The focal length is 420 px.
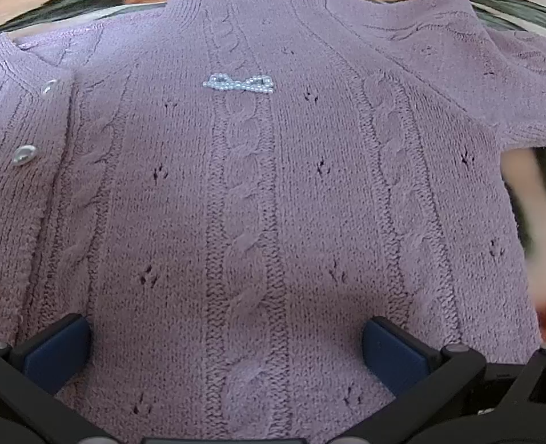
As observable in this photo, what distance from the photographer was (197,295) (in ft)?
0.469

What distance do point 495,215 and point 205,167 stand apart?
4.93 inches

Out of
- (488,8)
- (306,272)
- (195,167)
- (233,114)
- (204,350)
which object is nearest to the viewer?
(204,350)

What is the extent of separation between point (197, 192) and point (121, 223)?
0.033 meters

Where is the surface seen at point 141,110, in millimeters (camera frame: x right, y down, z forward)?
(-64, -55, 200)

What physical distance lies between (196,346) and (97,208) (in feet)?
0.232

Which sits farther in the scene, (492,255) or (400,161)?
(400,161)

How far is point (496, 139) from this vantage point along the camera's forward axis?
18.8cm

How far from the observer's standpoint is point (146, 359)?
127 mm

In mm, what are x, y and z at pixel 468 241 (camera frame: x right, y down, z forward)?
(78, 8, 159)

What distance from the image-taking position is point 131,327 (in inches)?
5.26

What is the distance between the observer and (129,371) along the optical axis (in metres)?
0.124

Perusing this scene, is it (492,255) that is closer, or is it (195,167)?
(492,255)

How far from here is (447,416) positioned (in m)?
0.069

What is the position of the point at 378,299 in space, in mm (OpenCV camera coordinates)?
(38, 27, 146)

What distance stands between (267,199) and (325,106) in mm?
66

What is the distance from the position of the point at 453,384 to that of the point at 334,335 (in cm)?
6.6

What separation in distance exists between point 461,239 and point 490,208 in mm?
23

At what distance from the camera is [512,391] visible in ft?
0.222

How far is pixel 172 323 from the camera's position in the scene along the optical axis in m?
0.136

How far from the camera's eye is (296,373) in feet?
0.420

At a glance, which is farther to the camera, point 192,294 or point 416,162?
point 416,162

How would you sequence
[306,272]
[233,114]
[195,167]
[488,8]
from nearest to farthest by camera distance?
1. [306,272]
2. [195,167]
3. [233,114]
4. [488,8]
